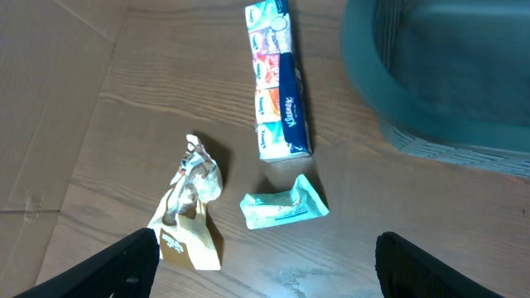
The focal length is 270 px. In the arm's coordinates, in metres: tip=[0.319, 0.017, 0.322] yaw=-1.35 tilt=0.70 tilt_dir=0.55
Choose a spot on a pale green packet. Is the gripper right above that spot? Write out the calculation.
Pale green packet: at (291, 206)
Going straight down, the gripper lands at: (323, 214)
Offset right in the picture ≈ -0.039 m
Offset up in the picture ≈ 0.012 m
Picture right, in the arm's axes = (cos(yaw), sin(yaw)) = (cos(-1.35), sin(-1.35)) = (0.219, -0.976)
Picture up, in the arm's axes = (-sin(yaw), cos(yaw)) = (0.976, 0.219)
Move = offset right × picture right + offset up × picture up = -0.039 × (0.219, -0.976) + 0.012 × (0.976, 0.219) = (0.003, 0.041) m
Goal = tip + move = (0.319, 0.017) + (0.003, 0.041) = (0.322, 0.058) m
Length of the move = √(0.003² + 0.041²) = 0.041 m
Lined up (within 0.02 m)? 0.041 ≥ 0.02, so no
